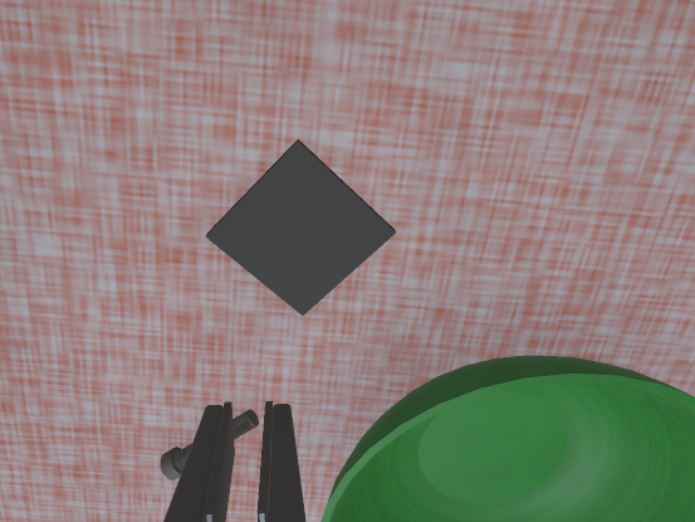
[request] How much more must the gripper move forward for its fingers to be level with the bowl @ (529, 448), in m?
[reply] 0.091
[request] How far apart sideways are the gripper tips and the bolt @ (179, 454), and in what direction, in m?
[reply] left: 0.042
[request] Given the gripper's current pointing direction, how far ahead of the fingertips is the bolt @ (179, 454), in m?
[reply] 0.091
